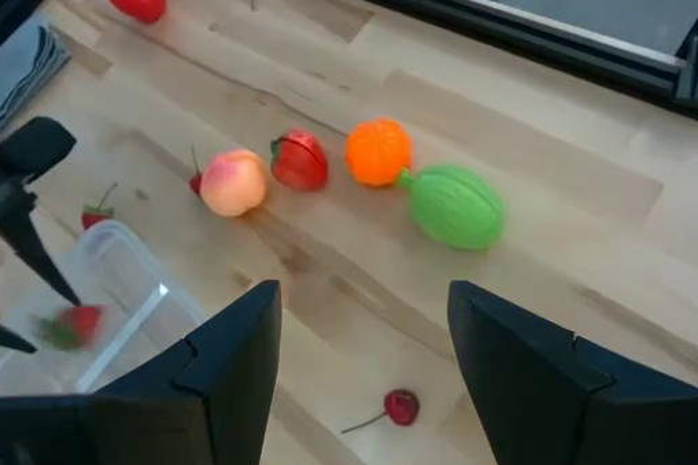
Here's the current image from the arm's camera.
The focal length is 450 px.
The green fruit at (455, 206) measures 67 mm across.
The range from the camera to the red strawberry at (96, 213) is 429 mm.
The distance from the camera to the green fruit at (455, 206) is 289 mm.
